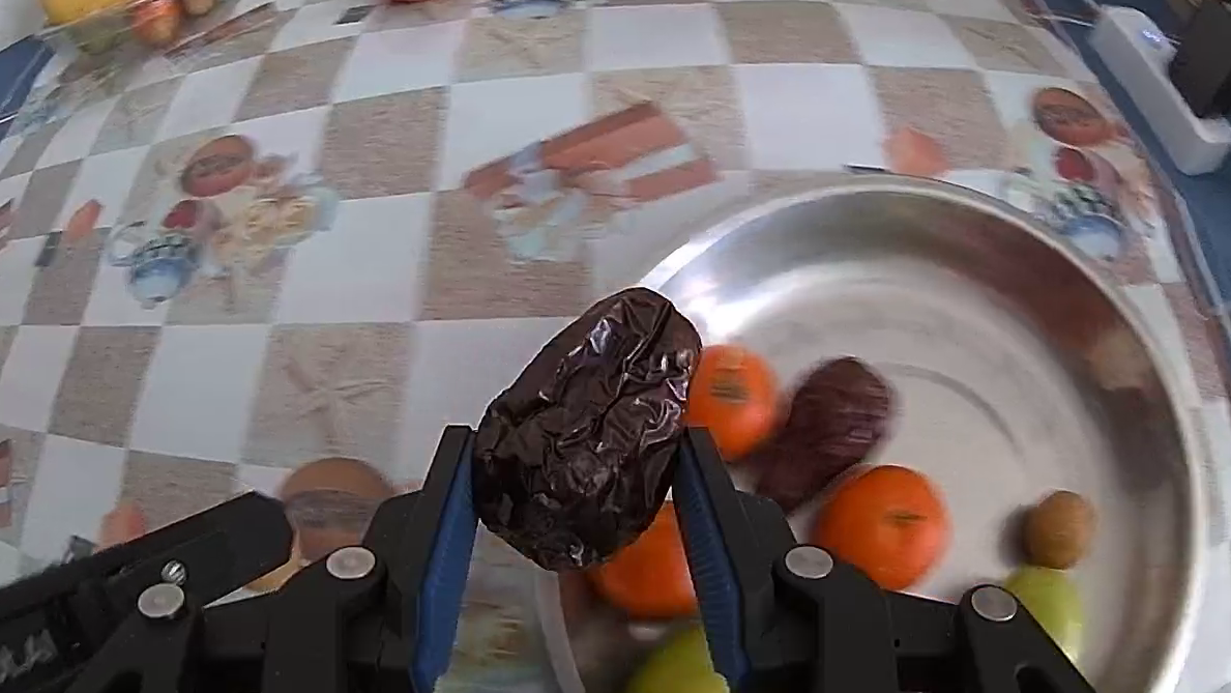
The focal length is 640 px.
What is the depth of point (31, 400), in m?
0.234
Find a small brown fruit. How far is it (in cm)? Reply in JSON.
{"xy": [1059, 525], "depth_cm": 14.4}
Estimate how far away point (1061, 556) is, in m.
0.141
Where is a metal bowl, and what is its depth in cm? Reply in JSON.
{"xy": [1030, 380], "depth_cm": 18.5}
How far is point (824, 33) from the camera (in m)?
0.277
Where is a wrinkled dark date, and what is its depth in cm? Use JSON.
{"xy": [570, 459], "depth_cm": 10.3}
